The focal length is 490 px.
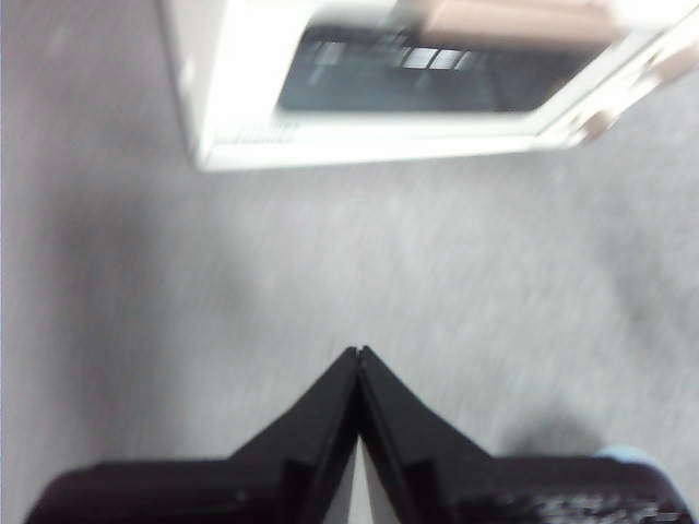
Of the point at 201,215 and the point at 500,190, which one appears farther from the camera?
the point at 500,190

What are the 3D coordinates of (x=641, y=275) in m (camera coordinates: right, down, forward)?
(0.287, 0.013, 0.504)

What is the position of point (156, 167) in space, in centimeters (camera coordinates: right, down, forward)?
(-14.4, -6.8, 35.6)

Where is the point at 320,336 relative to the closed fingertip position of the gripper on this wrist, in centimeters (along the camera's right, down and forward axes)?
(-2.7, 2.7, 22.5)

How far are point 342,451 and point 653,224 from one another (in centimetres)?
55.2

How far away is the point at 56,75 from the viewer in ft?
1.154

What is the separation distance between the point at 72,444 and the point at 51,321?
0.241 feet

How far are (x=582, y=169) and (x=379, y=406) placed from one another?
0.504 m

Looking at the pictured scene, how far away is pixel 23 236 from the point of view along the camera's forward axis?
1.014 feet

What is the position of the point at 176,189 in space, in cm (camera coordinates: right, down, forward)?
(-13.0, -5.3, 35.6)

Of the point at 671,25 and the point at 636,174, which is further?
the point at 636,174

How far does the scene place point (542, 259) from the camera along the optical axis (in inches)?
18.19

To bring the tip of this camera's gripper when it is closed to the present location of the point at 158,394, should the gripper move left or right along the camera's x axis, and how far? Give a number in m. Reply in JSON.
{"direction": "left", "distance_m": 0.122}

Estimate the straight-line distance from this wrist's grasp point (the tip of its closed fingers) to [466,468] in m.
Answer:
0.078

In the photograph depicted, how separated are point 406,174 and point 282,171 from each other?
0.113 metres

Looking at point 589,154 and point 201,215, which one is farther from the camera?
point 589,154

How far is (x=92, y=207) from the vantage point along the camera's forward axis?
330 millimetres

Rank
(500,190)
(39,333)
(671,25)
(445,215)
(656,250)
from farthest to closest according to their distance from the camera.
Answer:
1. (656,250)
2. (500,190)
3. (445,215)
4. (671,25)
5. (39,333)

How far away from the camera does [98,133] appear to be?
1.146 ft

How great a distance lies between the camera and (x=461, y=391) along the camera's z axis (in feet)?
1.263

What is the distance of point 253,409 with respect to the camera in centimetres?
32.4

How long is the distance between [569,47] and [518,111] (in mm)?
103

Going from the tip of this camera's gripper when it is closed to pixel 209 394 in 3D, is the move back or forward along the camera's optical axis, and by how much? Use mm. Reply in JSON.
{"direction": "forward", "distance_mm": 184}

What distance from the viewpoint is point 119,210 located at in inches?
13.24

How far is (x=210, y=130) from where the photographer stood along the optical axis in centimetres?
31.3

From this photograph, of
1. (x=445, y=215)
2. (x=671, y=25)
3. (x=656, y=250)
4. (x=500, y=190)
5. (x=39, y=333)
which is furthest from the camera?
(x=656, y=250)

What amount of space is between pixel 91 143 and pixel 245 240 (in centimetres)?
12.3
